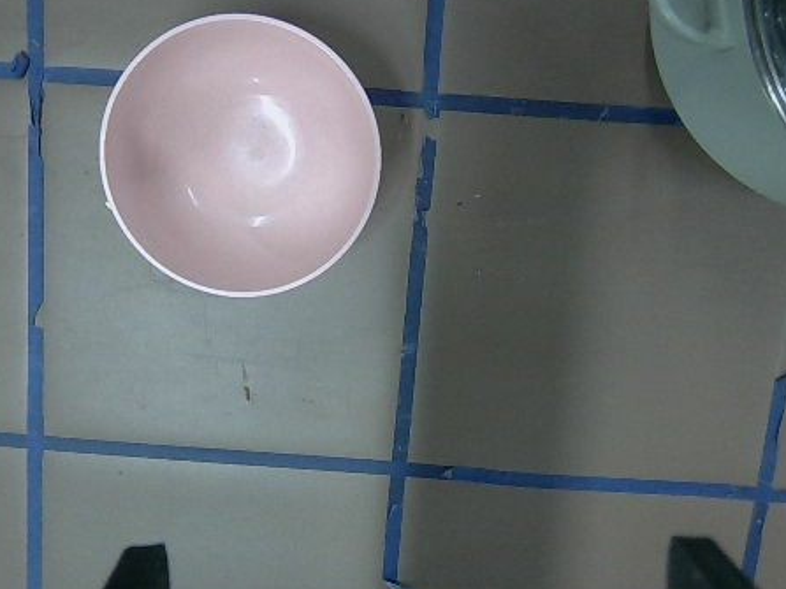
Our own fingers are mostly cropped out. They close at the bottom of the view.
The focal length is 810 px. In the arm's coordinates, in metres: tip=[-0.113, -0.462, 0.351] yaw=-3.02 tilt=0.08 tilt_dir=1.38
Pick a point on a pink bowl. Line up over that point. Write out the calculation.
Pink bowl: at (241, 141)
Going straight down, the gripper lands at: (382, 262)
Gap right in the picture ≈ -0.084 m
Gap up in the picture ≈ 0.076 m
Picture right, in the arm's axes = (cos(yaw), sin(yaw)) = (cos(-3.02), sin(-3.02)) = (-0.993, -0.121)
Picture up, in the arm's axes = (-sin(yaw), cos(yaw)) = (0.121, -0.993)
Move = gap right × picture right + gap up × picture up = -0.084 × (-0.993, -0.121) + 0.076 × (0.121, -0.993) = (0.093, -0.065) m
Target = tip + move = (-0.113, -0.462) + (0.093, -0.065) = (-0.020, -0.527) m
Length of the move = √(0.093² + (-0.065)²) = 0.113 m
Already lined up (within 0.02 m)? 0.113 ≥ 0.02, so no
